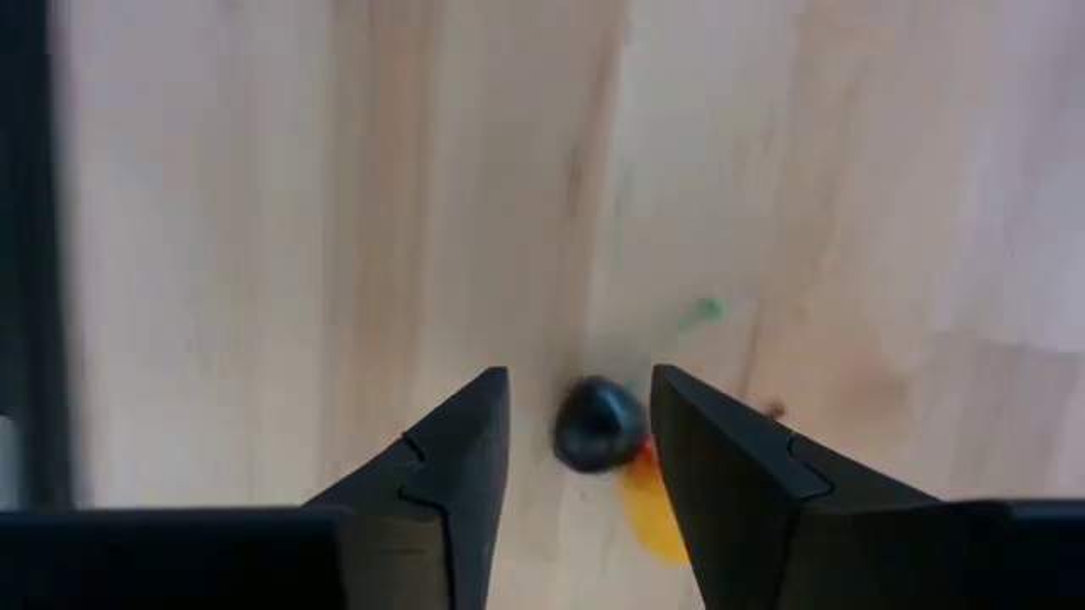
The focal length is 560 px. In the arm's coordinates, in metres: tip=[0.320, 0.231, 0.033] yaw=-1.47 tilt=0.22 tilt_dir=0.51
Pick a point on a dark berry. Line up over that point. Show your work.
Dark berry: pixel (597, 424)
Going straight down, the gripper lands at: (590, 350)
Gap right in the picture ≈ 0.001 m
Gap up in the picture ≈ -0.016 m
Picture right, in the arm's axes = (cos(yaw), sin(yaw)) = (cos(-1.47), sin(-1.47)) = (0.101, -0.995)
Picture up, in the arm's axes = (-sin(yaw), cos(yaw)) = (0.995, 0.101)
Move = gap right * picture right + gap up * picture up = 0.001 * (0.101, -0.995) + (-0.016) * (0.995, 0.101) = (-0.016, -0.003) m
Goal = tip + move = (0.320, 0.231) + (-0.016, -0.003) = (0.304, 0.228) m
Distance to move = sqrt((-0.016)^2 + (-0.003)^2) = 0.016 m
Lined up to begin with (within 0.02 m)? 0.016 < 0.02, so yes
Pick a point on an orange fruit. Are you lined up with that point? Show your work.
Orange fruit: pixel (653, 505)
Going straight down, the gripper lands at: (590, 350)
Gap right in the picture ≈ 0.018 m
Gap up in the picture ≈ -0.043 m
Picture right, in the arm's axes = (cos(yaw), sin(yaw)) = (cos(-1.47), sin(-1.47)) = (0.101, -0.995)
Picture up, in the arm's axes = (-sin(yaw), cos(yaw)) = (0.995, 0.101)
Move = gap right * picture right + gap up * picture up = 0.018 * (0.101, -0.995) + (-0.043) * (0.995, 0.101) = (-0.041, -0.022) m
Goal = tip + move = (0.320, 0.231) + (-0.041, -0.022) = (0.279, 0.209) m
Distance to move = sqrt((-0.041)^2 + (-0.022)^2) = 0.047 m
Lined up (within 0.02 m)? 0.047 >= 0.02, so no
